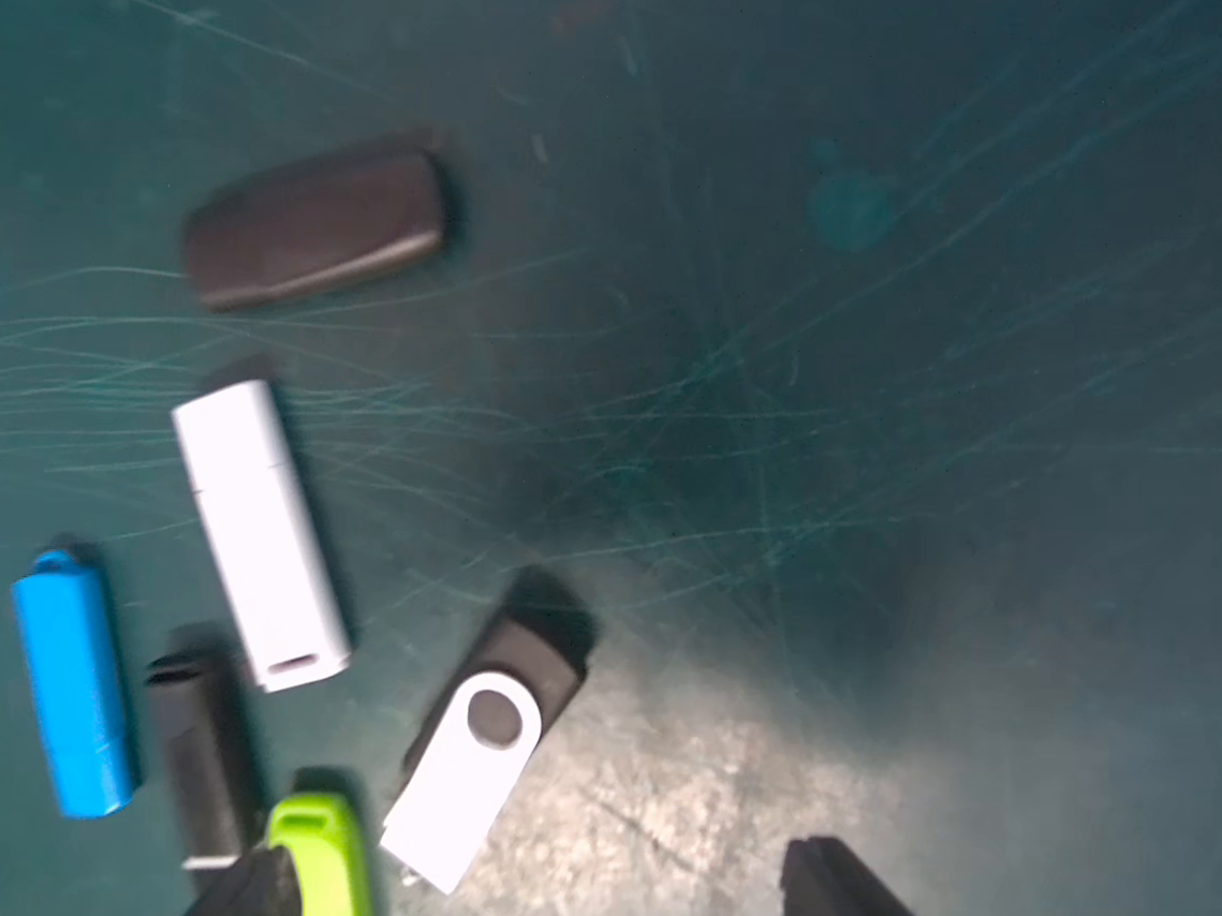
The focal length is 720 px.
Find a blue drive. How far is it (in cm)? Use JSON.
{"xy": [63, 614], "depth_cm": 15.8}
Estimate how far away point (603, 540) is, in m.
0.135
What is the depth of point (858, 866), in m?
0.085
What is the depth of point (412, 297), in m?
0.139
